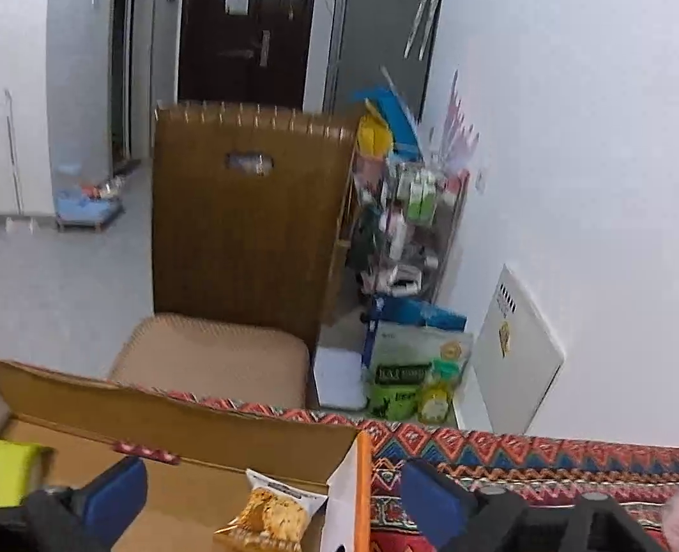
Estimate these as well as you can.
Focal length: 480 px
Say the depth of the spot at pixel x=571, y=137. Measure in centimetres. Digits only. 95.8
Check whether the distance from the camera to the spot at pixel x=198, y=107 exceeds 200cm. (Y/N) N
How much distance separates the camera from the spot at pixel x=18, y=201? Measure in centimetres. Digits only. 222.3
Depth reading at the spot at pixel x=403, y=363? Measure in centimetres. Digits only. 140.8
